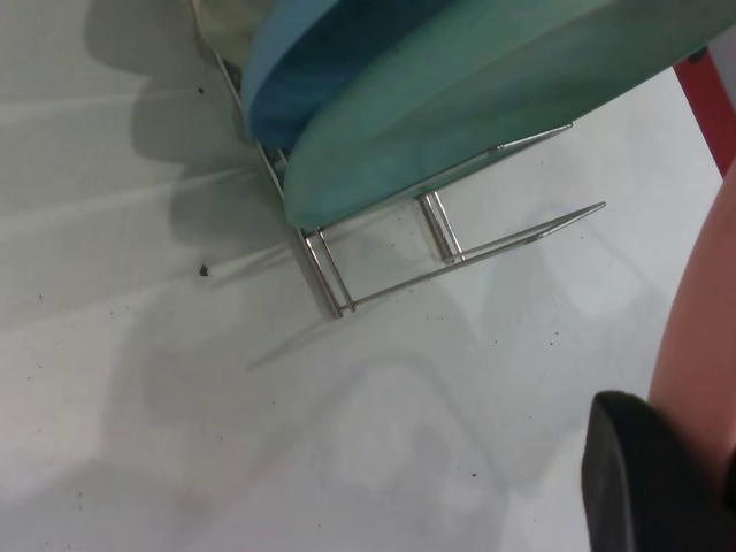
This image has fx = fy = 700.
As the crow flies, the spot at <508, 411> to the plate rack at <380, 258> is ten centimetres.
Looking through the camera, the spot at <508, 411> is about thirty-four centimetres away.
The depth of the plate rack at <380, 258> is thirty-one centimetres.
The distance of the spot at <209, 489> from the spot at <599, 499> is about seventeen centimetres.
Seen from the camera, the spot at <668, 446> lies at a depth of eleven centimetres.
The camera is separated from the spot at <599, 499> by twelve centimetres.
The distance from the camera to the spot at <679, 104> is fifty-one centimetres.
